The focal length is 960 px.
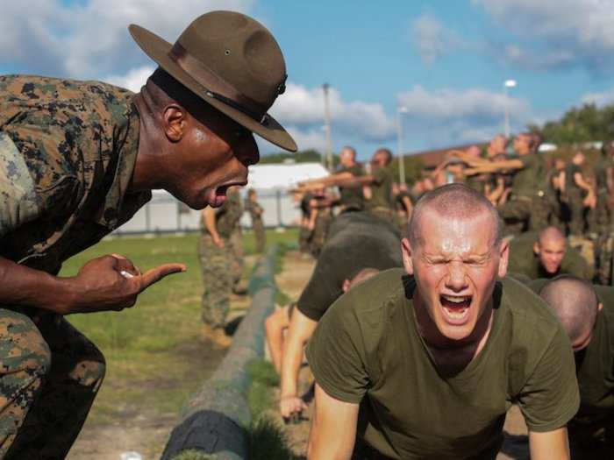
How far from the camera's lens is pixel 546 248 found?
7156 mm

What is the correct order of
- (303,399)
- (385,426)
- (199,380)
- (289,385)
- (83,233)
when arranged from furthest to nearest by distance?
1. (199,380)
2. (303,399)
3. (289,385)
4. (385,426)
5. (83,233)

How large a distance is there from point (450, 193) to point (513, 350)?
67 centimetres

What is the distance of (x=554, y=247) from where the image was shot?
712cm

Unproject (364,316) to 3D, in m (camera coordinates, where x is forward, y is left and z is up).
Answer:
(3.87, -0.23, -0.35)

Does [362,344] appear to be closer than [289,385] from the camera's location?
Yes

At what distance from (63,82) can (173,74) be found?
354 mm

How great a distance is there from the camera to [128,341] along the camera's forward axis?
11.0 metres

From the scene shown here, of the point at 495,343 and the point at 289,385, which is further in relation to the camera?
the point at 289,385

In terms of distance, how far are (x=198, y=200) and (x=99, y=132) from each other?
456 mm

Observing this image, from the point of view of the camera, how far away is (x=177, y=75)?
10.2 feet

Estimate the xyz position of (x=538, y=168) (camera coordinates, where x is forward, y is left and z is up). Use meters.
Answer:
(13.08, -3.14, 0.83)

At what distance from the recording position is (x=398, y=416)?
13.1 ft

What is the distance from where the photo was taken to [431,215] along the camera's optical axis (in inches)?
144

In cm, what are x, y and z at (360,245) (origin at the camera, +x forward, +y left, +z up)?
(655, -36, -11)

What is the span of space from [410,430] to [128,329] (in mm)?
8301

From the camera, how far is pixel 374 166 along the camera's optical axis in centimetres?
1362

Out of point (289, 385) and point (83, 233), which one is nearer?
point (83, 233)

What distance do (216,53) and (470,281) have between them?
1239mm

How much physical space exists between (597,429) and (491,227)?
102 inches

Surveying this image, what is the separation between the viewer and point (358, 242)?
6.61 m

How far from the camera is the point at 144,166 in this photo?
3213 mm

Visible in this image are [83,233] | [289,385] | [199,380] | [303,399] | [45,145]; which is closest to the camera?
[45,145]
